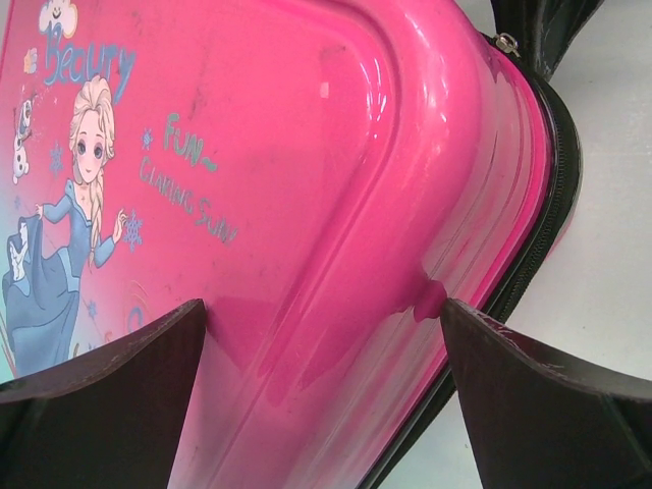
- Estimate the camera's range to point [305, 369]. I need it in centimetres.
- I'd say 12.0 centimetres.
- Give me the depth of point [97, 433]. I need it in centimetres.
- It's about 7.1 centimetres away.
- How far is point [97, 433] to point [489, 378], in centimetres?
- That's roughly 9.1 centimetres.
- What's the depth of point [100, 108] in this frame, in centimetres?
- Maybe 20.1 centimetres.
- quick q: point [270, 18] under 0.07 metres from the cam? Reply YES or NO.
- NO
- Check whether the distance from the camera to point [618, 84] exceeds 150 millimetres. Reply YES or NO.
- YES
